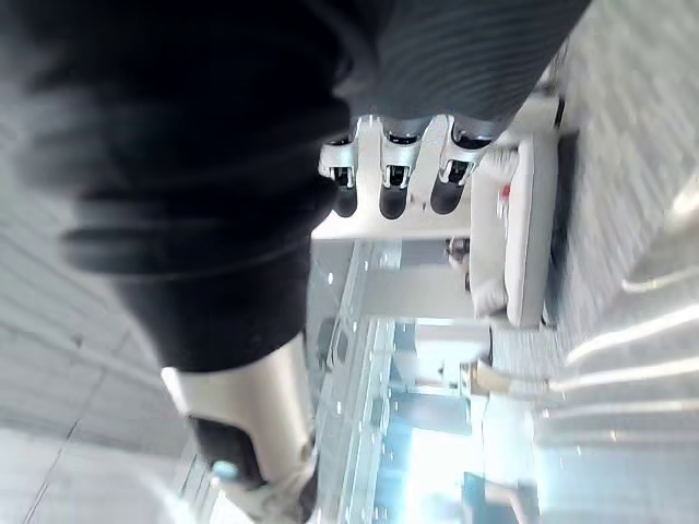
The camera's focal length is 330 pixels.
Query: I'm wondering how far pixel (102, 218) is from pixel (637, 491). (in m) Leave out the unit.
Result: 0.439
Query: I'm wondering how far pixel (264, 435) is from pixel (509, 46). (in m) Leave out the unit.
Result: 0.104
Query: I'm wondering how far pixel (227, 292) is from pixel (502, 79). (in m) Leave out the unit.
Result: 0.085
Query: distance camera pixel (509, 46)
(in m) Leave out the unit.
Result: 0.075
Query: Which one is more distant from the lens: pixel (637, 491) or pixel (227, 292)?
Result: pixel (637, 491)
